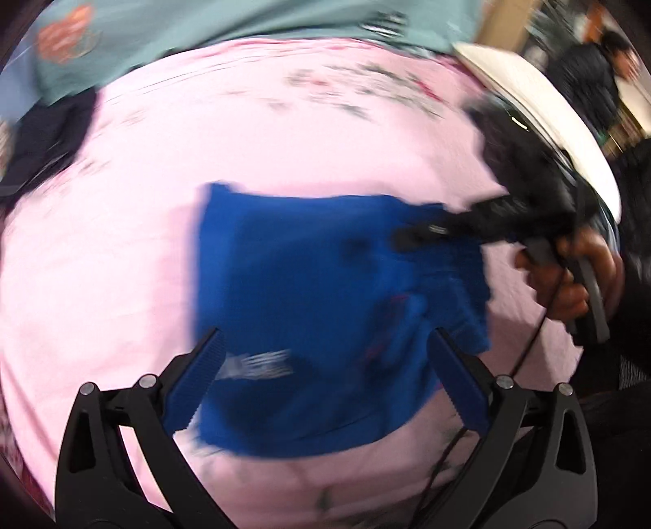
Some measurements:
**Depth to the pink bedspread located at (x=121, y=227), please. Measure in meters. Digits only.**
0.200

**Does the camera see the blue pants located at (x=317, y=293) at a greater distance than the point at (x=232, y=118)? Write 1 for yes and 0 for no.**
0

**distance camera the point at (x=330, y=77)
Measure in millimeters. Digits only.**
359

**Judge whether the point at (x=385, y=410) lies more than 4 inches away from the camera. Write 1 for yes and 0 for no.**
1

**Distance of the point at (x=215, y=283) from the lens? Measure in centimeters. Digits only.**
15.7

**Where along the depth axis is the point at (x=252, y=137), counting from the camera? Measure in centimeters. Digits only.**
27.3

